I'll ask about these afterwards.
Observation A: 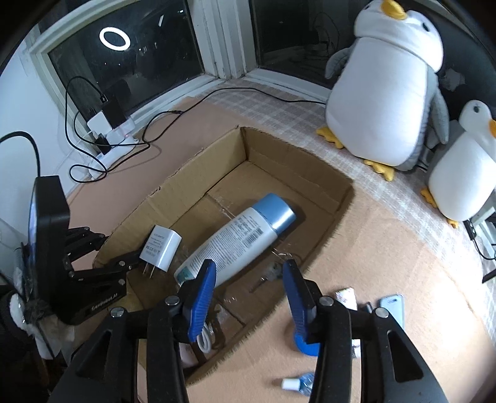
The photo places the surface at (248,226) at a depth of 7.5 inches.
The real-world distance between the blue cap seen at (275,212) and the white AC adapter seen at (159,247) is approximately 5.2 inches.
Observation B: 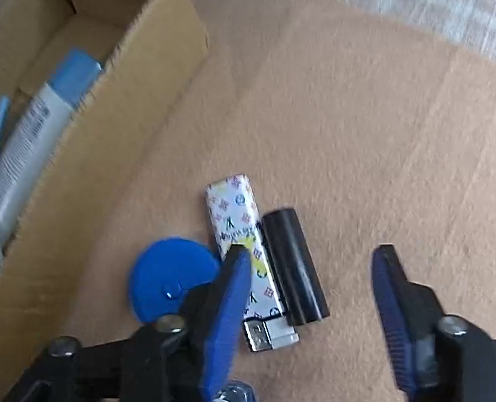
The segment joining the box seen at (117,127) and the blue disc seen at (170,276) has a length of 2.9 inches.
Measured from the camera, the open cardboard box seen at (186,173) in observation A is 8.5 inches away.
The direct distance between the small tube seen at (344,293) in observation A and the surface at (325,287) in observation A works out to 0.9 inches.
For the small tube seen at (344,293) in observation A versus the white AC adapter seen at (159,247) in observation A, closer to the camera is the small tube.
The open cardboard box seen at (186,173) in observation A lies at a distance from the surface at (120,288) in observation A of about 5.8 inches.
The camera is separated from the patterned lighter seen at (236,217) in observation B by 6.8 inches.
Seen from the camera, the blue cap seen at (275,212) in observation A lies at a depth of 7.7 inches.
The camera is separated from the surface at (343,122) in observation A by 9.5 inches.
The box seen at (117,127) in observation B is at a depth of 6.6 inches.
